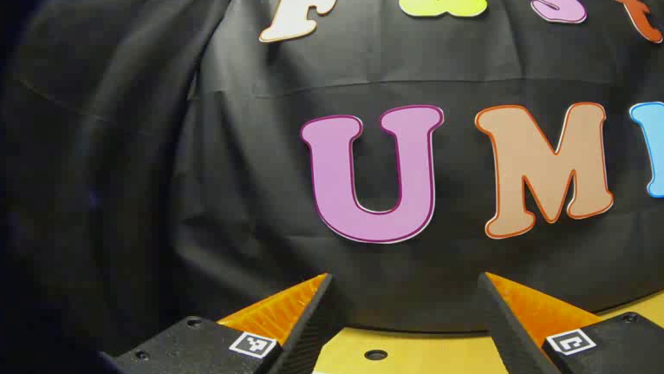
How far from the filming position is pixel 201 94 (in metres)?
0.718

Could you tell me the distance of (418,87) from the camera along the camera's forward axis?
52.7 cm

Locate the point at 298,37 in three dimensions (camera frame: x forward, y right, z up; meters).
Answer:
(0.639, -0.114, 0.436)

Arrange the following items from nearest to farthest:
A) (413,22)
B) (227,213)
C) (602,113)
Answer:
(602,113) < (413,22) < (227,213)

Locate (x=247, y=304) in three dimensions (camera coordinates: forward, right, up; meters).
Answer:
(0.699, -0.257, -0.371)

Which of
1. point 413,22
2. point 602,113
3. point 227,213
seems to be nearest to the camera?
point 602,113

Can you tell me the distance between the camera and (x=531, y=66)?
0.447m

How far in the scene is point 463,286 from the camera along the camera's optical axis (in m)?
0.504

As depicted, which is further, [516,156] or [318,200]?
[318,200]

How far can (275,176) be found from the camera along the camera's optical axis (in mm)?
640

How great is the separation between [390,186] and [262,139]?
0.332 m

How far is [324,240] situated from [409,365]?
1.220 feet

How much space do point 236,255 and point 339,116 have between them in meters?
0.479

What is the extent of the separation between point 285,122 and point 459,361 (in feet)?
2.364

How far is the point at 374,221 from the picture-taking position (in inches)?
21.56

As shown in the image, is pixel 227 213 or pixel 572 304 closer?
pixel 572 304

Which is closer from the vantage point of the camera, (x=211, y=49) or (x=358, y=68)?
(x=358, y=68)

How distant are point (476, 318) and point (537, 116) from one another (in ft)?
1.734

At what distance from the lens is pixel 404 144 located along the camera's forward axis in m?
0.497

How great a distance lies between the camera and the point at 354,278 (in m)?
0.596

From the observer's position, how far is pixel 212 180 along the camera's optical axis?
2.283 ft

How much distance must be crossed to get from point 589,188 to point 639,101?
0.342m

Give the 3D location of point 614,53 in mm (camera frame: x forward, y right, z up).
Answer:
(357, 723, 394)
